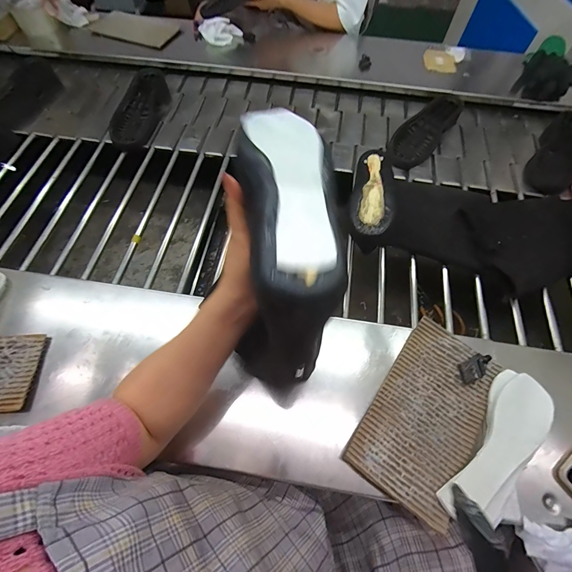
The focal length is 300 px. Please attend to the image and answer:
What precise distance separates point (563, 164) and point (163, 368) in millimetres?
952

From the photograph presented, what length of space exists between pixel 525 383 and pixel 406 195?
1.431ft

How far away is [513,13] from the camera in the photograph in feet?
3.96

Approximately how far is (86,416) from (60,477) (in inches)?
2.91

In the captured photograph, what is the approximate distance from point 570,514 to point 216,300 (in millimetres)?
533

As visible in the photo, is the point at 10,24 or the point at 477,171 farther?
the point at 10,24

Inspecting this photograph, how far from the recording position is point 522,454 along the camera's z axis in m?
0.39

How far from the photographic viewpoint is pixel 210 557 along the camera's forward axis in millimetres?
253

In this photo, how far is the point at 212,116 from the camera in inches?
31.24

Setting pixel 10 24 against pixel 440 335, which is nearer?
pixel 440 335

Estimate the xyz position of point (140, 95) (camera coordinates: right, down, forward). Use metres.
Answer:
(-0.377, -0.494, 0.780)

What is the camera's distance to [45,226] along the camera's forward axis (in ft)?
2.03

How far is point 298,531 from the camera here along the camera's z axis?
1.187 ft

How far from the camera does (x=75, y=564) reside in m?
0.18

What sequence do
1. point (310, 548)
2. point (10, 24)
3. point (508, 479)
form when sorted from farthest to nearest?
point (10, 24), point (508, 479), point (310, 548)

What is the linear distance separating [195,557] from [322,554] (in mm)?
189

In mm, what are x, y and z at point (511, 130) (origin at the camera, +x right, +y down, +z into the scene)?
(605, -418, 807)

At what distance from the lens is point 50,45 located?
88.9cm

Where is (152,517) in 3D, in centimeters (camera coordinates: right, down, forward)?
(-10.5, 18.2, 23.7)

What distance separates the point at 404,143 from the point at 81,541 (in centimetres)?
86.9

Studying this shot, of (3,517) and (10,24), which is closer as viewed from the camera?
(3,517)

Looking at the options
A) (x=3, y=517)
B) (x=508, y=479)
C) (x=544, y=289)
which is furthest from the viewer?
(x=544, y=289)

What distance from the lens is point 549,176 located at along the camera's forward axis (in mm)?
709
